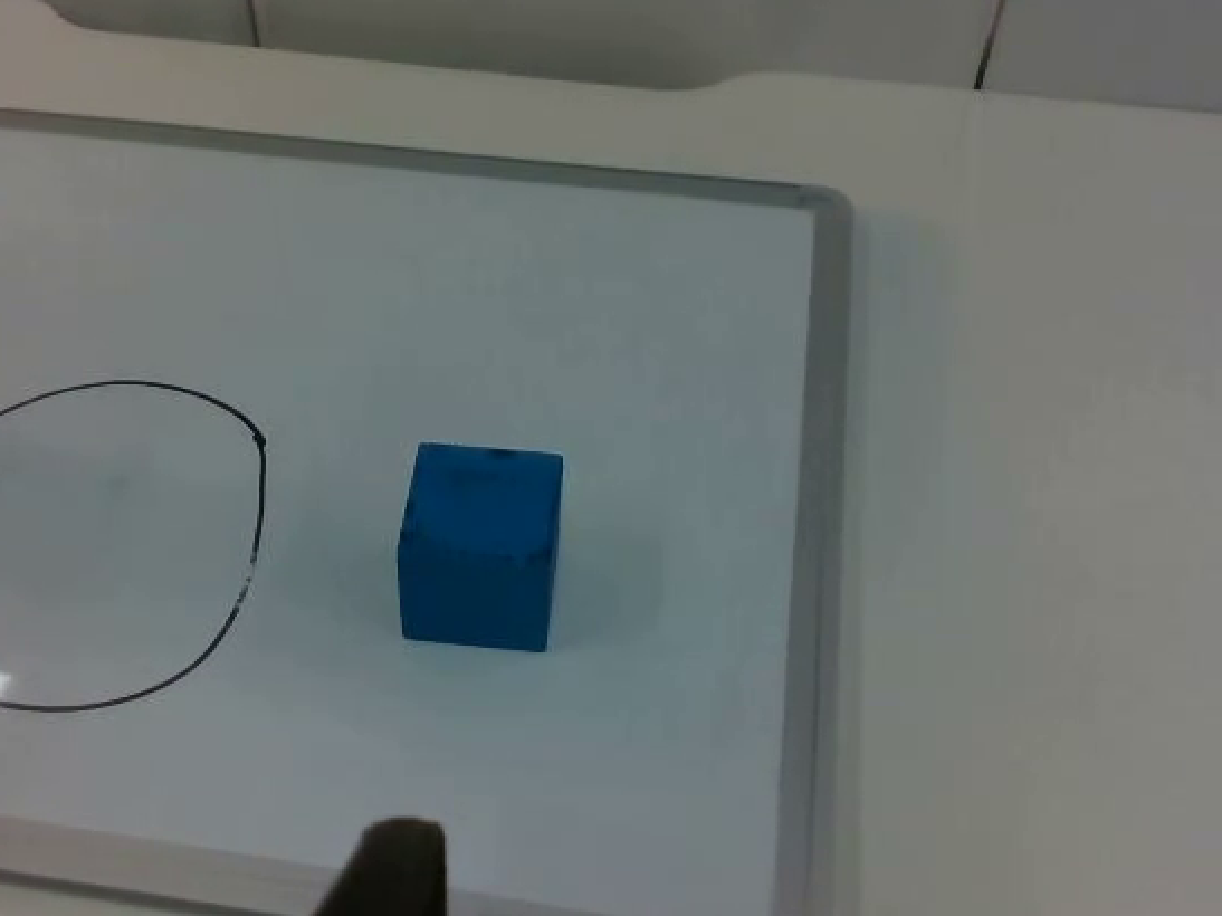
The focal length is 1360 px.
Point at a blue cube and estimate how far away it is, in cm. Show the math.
Position in the image: (481, 544)
Opposite edges: (469, 644), (487, 448)
Size in pixels = sqrt((487 - 469)**2 + (644 - 448)**2) = 197 px
Physical size ~ 6.8 cm
Depth = focal length * physical size / size in pixels = 1360 * 6.8 / 197 = 46.9 cm
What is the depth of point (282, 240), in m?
0.624
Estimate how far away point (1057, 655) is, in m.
0.473
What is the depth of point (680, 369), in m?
0.564
